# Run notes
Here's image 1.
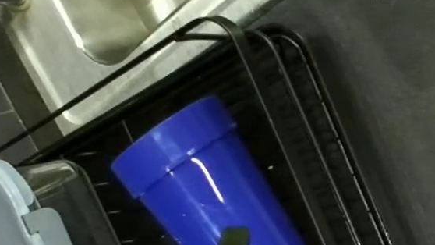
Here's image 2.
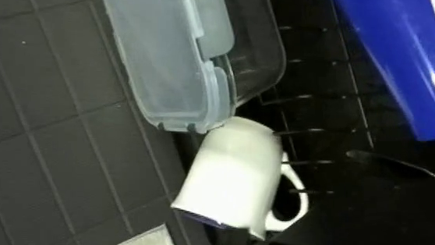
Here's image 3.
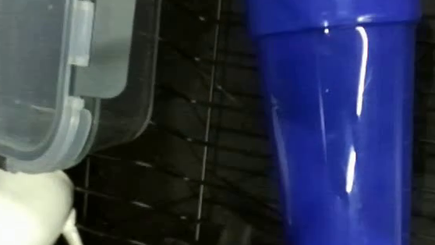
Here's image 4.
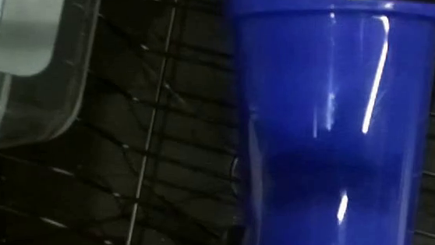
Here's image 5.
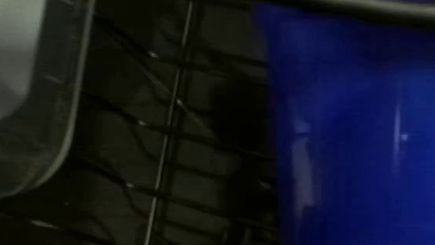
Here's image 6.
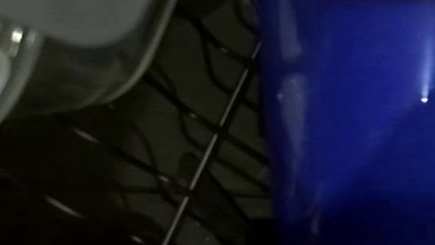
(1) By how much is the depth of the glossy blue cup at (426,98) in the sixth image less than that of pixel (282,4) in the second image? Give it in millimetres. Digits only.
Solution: 367
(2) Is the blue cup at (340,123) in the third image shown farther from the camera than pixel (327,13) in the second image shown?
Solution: No
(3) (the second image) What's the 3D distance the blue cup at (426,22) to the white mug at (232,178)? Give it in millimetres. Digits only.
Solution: 254
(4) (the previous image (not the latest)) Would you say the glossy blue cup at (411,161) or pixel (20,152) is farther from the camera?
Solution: pixel (20,152)
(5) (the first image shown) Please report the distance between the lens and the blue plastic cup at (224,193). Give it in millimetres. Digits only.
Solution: 375
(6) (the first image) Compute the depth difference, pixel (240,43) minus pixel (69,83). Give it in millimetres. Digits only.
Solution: -291
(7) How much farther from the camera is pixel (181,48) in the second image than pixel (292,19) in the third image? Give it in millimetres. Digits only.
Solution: 139
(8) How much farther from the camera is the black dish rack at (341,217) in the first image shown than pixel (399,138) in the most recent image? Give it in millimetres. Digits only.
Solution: 289
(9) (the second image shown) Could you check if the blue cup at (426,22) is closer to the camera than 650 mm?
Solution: Yes
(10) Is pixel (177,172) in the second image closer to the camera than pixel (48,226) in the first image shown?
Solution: No
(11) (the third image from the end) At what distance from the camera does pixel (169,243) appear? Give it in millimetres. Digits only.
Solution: 331
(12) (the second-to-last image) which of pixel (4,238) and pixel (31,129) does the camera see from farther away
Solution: pixel (4,238)
